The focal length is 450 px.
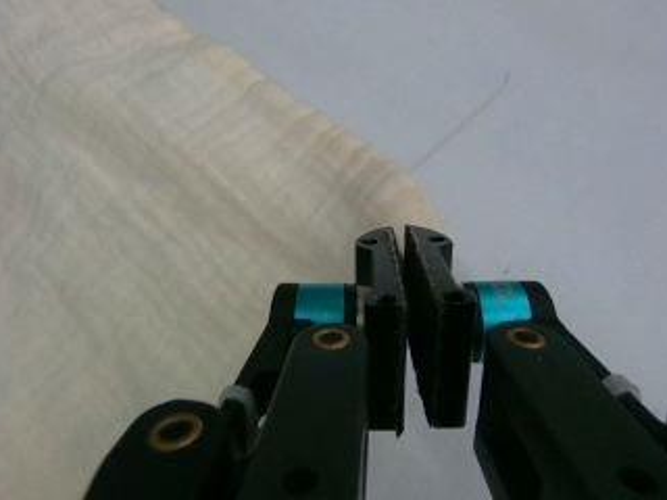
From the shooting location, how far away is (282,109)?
0.18 m

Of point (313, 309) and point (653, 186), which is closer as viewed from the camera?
point (313, 309)

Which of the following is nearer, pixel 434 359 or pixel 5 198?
pixel 434 359

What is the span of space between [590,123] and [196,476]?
0.20 meters

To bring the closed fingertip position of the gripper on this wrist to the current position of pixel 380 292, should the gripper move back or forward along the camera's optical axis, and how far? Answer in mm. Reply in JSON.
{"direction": "back", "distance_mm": 31}

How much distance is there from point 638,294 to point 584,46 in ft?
0.42

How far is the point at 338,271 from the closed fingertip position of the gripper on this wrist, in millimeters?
41

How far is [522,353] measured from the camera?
66 millimetres

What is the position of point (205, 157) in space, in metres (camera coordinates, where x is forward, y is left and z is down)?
(0.179, 0.050, -0.036)

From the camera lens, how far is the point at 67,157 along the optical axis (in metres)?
0.18

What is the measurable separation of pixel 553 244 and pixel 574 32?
0.402 ft

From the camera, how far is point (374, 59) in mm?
211

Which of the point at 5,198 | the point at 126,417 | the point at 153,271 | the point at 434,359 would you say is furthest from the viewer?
the point at 5,198

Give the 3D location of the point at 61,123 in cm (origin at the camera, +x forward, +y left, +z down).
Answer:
(18.8, 11.1, -5.2)

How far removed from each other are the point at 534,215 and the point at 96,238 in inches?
6.45

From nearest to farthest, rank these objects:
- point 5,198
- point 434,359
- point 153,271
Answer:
point 434,359
point 153,271
point 5,198

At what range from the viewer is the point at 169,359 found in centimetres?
14.9

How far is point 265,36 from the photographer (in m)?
0.22

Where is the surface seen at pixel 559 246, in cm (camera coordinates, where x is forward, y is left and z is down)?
(16.0, -8.2, -0.1)

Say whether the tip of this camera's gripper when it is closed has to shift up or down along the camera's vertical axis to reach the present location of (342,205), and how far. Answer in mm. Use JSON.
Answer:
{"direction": "up", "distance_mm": 22}

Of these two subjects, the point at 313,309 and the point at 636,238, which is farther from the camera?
the point at 636,238

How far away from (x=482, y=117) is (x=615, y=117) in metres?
0.06

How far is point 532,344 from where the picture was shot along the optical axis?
0.07 metres

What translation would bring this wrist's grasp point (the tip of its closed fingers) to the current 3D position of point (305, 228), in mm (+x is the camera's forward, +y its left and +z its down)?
(47, 23, -14)

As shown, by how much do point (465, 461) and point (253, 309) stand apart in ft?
0.27

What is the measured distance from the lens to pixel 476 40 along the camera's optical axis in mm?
214

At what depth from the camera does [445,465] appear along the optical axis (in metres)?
0.13
